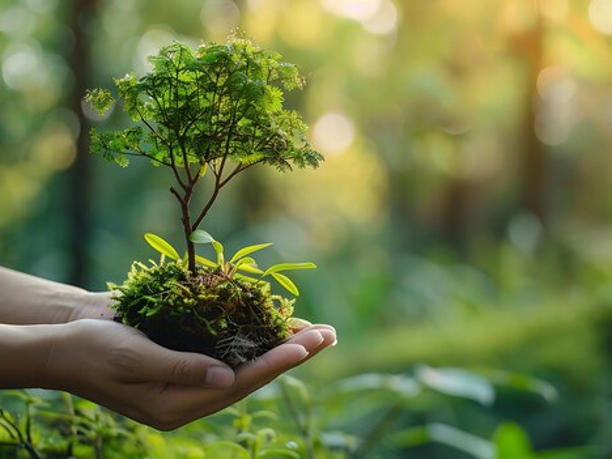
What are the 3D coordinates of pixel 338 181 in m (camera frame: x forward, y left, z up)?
(17.90, -0.79, 1.20)

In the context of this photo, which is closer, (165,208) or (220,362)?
(220,362)

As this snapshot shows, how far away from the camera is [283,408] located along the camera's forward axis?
2417 millimetres

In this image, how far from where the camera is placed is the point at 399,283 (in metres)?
6.92

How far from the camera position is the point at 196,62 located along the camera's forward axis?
1.13 m

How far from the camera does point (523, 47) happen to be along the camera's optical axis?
721 cm

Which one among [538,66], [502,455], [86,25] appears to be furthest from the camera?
[538,66]

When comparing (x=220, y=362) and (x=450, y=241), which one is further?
(x=450, y=241)

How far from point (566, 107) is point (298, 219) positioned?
5865 millimetres

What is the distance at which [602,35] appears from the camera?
20.3 feet

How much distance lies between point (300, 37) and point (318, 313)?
306 centimetres

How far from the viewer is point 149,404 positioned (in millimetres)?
1035

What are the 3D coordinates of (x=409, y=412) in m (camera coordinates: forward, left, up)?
(3.71, -0.53, -0.94)

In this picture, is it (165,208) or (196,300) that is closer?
(196,300)

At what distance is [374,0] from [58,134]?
6.57 meters

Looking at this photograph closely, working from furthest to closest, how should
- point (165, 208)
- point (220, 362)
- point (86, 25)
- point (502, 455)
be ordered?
point (165, 208)
point (86, 25)
point (502, 455)
point (220, 362)

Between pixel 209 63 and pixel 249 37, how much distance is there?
0.58 feet

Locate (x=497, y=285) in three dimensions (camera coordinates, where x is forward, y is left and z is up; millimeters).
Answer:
(6675, -1757, -516)

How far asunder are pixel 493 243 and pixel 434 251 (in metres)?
0.79

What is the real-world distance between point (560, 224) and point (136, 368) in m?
10.9

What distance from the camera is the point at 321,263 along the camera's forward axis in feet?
24.1

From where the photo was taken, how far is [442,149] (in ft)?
25.4

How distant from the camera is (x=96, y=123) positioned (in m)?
6.09
